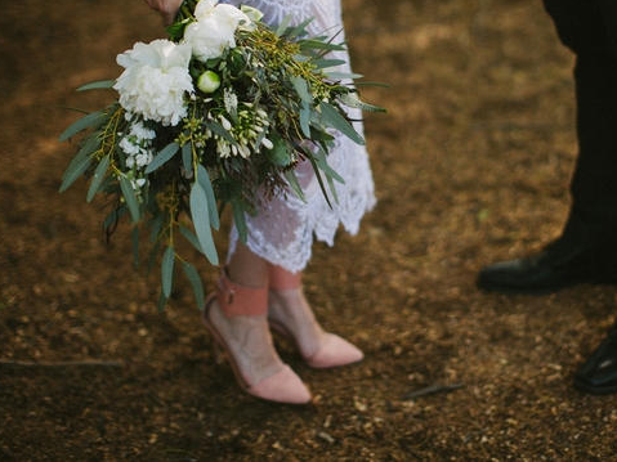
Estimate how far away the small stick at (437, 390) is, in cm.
193.4
